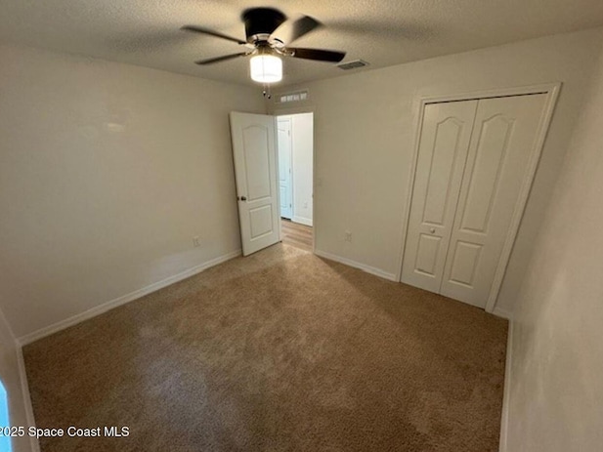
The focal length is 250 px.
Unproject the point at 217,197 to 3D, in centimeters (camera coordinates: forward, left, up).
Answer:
(329, 110, 37)

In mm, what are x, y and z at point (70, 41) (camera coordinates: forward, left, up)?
(1775, 1642, 1314)

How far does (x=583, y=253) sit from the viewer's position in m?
1.06

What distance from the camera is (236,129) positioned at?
10.4ft

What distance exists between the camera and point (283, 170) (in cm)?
536

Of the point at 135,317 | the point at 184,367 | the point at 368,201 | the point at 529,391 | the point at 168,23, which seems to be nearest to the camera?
the point at 529,391

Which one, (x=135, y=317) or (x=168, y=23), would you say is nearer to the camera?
(x=168, y=23)

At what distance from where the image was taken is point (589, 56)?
1736 mm

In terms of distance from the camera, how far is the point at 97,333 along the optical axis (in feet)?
7.25

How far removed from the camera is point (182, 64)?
238 cm

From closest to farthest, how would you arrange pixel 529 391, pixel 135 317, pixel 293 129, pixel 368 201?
pixel 529 391
pixel 135 317
pixel 368 201
pixel 293 129

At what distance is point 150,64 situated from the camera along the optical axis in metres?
2.36

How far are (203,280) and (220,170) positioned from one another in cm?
140

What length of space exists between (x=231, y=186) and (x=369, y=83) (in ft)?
6.78

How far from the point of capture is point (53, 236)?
2.13 metres

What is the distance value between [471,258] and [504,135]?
113 centimetres

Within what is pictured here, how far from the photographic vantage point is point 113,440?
1.41 metres

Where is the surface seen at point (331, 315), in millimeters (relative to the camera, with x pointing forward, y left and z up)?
(2442, -287, -862)

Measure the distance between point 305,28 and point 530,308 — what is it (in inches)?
89.0

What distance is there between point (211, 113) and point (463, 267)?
10.6 ft

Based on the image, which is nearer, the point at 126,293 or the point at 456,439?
the point at 456,439

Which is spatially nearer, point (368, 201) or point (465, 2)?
point (465, 2)

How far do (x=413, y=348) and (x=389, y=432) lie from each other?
2.46ft
